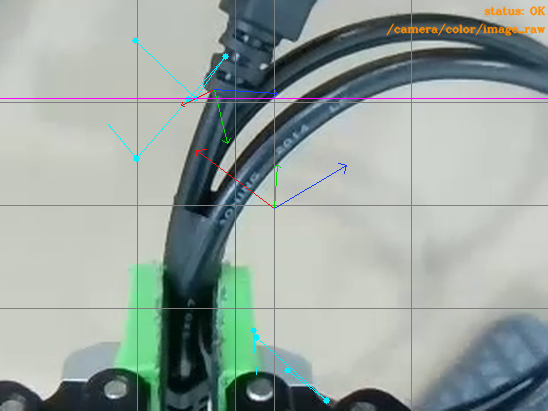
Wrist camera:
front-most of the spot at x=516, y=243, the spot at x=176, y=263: spot at x=176, y=263
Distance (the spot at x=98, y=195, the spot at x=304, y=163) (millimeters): 85
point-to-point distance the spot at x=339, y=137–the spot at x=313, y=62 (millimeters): 119
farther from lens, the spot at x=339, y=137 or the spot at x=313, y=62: spot at x=339, y=137
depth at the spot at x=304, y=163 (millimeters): 262
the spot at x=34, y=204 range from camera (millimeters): 257
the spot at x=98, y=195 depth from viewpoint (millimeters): 257
